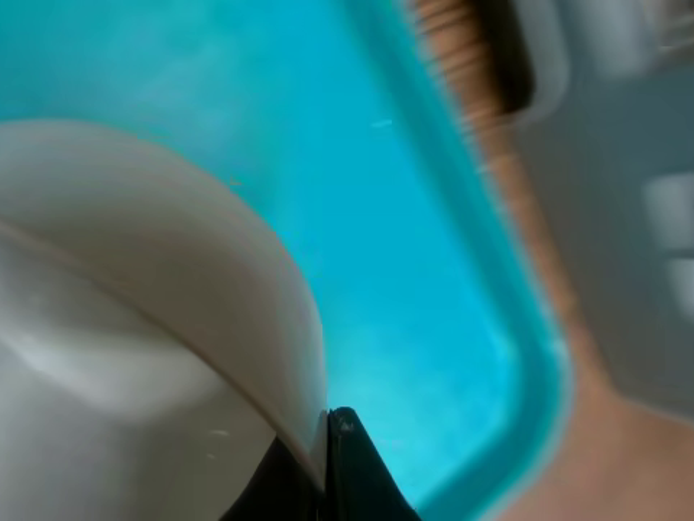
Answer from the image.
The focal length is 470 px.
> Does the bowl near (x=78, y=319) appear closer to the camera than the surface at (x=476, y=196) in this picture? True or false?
true
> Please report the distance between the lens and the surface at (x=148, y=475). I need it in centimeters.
The distance from the camera to the surface at (x=148, y=475) is 13.0 cm.
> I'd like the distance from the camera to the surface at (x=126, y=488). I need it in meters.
The distance from the camera to the surface at (x=126, y=488) is 0.127 m.
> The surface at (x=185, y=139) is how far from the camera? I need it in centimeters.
Along the camera's viewing axis, the surface at (x=185, y=139) is 15.6 cm out.
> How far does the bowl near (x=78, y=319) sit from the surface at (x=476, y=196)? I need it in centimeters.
The real-world distance between the surface at (x=476, y=196) and the bowl near (x=78, y=319) is approximately 14.7 cm.
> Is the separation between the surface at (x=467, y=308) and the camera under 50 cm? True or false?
true
